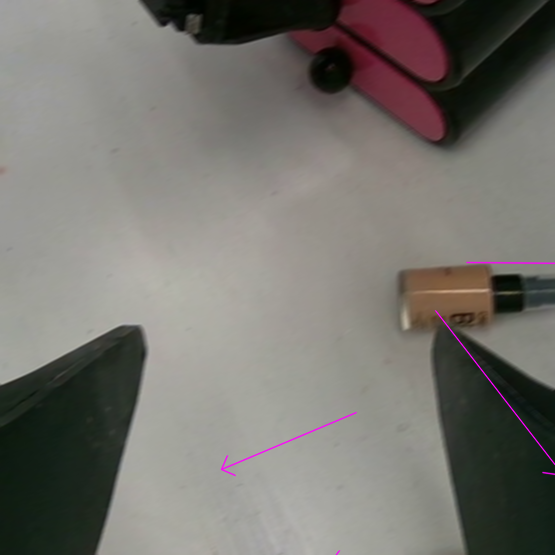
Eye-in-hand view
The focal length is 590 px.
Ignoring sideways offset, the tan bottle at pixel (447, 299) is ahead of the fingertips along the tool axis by 4.6 inches.
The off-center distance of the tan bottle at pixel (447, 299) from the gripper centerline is 3.2 inches to the right.
